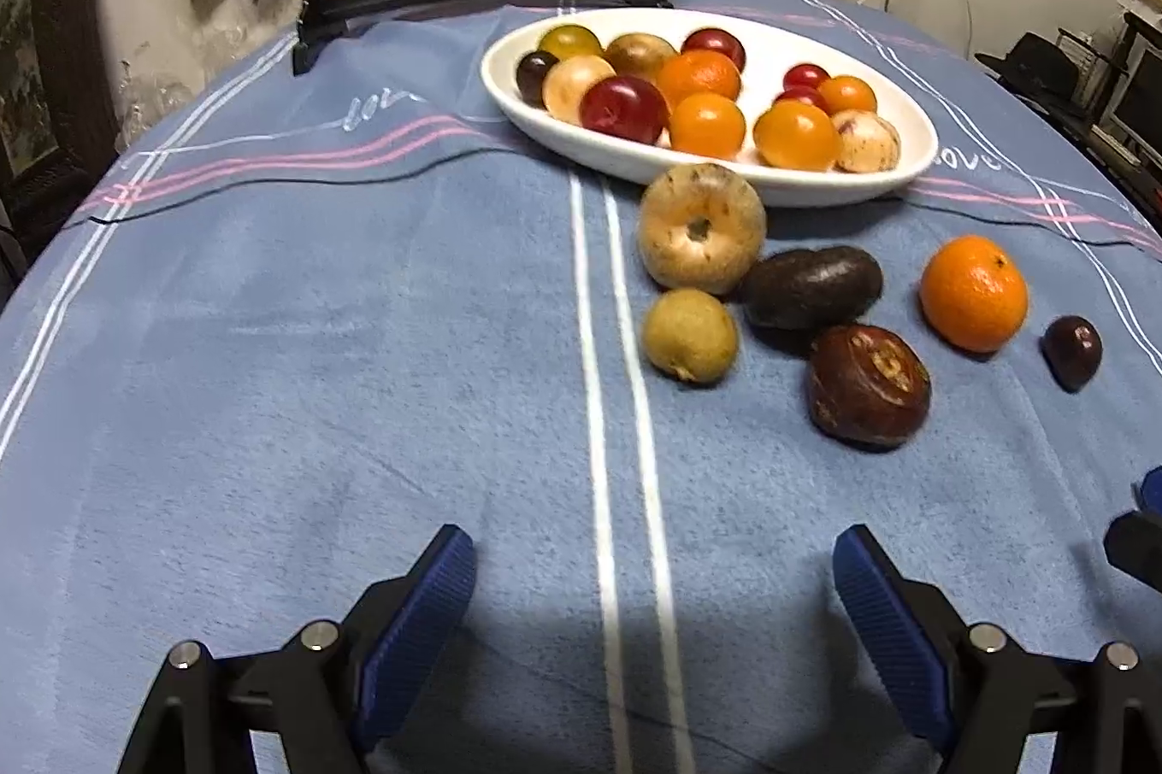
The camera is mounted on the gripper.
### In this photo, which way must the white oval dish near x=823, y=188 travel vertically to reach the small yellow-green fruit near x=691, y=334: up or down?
down

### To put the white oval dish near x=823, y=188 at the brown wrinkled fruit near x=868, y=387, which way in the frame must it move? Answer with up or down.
down

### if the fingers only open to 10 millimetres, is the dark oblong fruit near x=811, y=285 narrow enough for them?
no

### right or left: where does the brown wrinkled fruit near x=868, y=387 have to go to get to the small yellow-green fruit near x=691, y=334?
left

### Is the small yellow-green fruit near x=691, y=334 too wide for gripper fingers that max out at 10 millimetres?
yes

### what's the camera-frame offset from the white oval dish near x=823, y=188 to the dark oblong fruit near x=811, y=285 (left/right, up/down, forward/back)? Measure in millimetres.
19 millimetres left, then 46 millimetres down, then 35 millimetres back

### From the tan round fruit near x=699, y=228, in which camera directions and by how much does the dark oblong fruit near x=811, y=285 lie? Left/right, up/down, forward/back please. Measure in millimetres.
31 millimetres right, then 22 millimetres down, then 19 millimetres back

